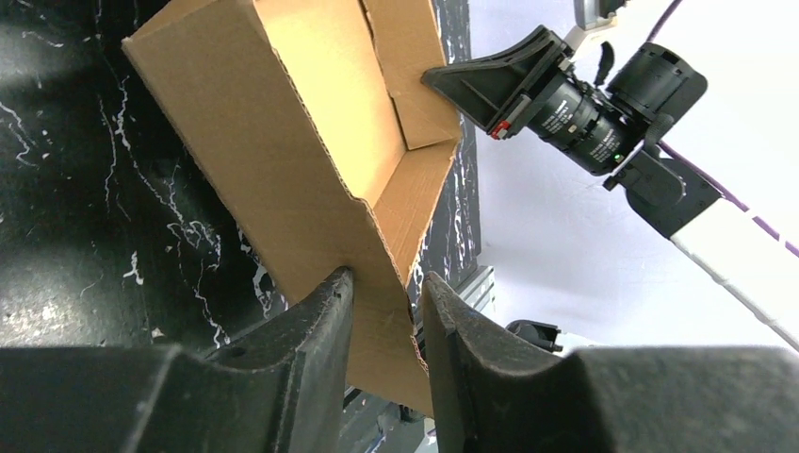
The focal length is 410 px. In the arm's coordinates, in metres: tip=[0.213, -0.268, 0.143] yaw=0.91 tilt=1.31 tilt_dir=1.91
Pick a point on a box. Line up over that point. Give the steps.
Box: at (270, 137)
Going straight down, the gripper lands at: (383, 278)
Offset right in the image ≈ -0.036 m
Offset up in the image ≈ 0.046 m
Image right, in the arm's axes = (cos(yaw), sin(yaw)) = (cos(0.91), sin(0.91)) = (0.614, 0.790)
Image up, in the arm's axes = (-sin(yaw), cos(yaw)) = (-0.790, 0.614)
Move = offset right × image right + offset up × image up = -0.036 × (0.614, 0.790) + 0.046 × (-0.790, 0.614) = (-0.058, 0.000) m
Goal = tip + move = (0.213, -0.268) + (-0.058, 0.000) = (0.155, -0.268) m
Length of the move = √((-0.058)² + 0.000²) = 0.058 m
Lined up already (within 0.02 m)? 0.058 ≥ 0.02, so no
